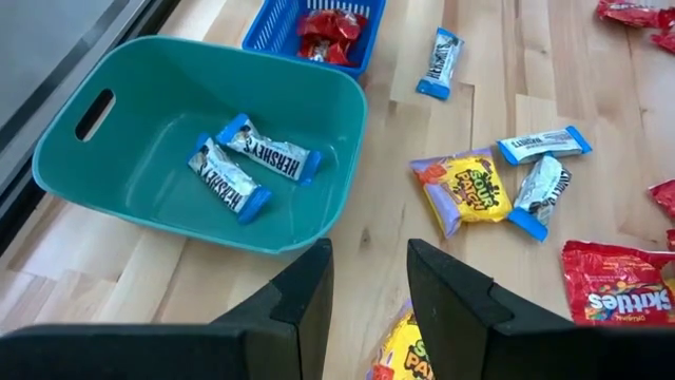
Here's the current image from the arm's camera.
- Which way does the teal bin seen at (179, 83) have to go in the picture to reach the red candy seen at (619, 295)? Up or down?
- Down
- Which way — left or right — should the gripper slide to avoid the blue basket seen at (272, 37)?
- Right
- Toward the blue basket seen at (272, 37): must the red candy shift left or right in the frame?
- Left
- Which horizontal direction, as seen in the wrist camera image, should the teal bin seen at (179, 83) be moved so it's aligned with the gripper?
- Right
